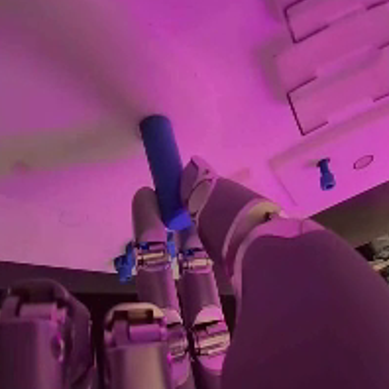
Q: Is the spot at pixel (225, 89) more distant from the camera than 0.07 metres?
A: Yes
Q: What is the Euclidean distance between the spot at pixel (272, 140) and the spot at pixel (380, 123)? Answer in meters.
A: About 0.089 metres
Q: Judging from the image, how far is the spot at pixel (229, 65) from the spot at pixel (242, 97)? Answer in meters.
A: About 0.023 metres
